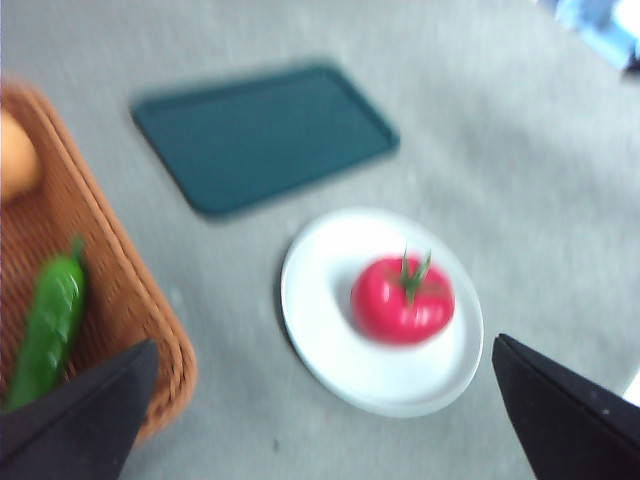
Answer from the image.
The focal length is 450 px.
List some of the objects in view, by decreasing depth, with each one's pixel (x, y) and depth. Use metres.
- dark green tray: [235, 145]; 0.480 m
- white plate: [320, 267]; 0.419 m
- red tomato: [396, 300]; 0.358 m
- orange round object: [20, 172]; 0.348 m
- brown basket: [126, 307]; 0.307 m

